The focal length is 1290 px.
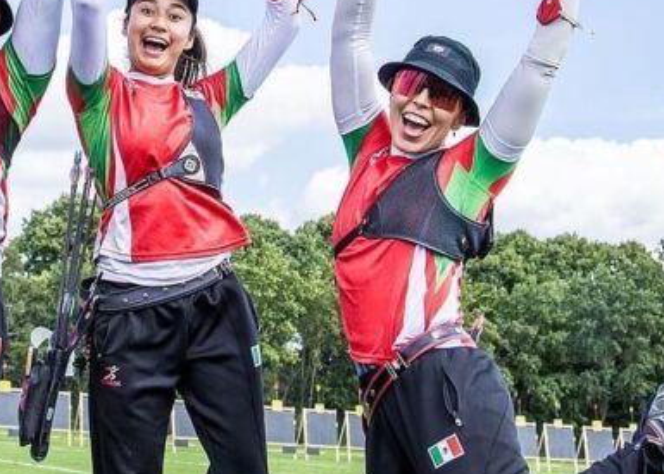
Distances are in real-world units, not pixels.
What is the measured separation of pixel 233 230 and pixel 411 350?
1071 mm

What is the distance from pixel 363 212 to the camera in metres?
4.44

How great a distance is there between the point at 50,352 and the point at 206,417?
70 centimetres

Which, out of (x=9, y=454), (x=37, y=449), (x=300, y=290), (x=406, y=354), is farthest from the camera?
(x=300, y=290)

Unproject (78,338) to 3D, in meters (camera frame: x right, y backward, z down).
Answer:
(-0.96, -4.82, 0.38)

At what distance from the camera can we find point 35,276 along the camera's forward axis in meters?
70.1

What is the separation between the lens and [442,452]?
13.2 ft

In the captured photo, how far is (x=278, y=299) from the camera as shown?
71.5 m

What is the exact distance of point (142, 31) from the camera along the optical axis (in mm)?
4969

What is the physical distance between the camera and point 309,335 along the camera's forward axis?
7609 cm

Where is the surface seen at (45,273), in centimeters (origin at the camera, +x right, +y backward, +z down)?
(-1567, -6966, 198)

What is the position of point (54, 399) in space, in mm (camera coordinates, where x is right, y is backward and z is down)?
(-1091, -5005, 637)

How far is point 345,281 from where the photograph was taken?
4.42 meters

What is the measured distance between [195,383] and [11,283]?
217 ft

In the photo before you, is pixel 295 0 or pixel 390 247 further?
pixel 295 0

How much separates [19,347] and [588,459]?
108 ft

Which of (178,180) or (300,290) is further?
(300,290)

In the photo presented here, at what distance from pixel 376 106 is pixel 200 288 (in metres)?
0.94

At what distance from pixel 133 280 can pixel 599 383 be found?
7563 cm

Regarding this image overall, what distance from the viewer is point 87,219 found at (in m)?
6.69

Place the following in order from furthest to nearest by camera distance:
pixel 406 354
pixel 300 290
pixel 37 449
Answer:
pixel 300 290, pixel 37 449, pixel 406 354

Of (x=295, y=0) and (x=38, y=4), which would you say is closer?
(x=38, y=4)

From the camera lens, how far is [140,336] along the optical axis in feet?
15.3
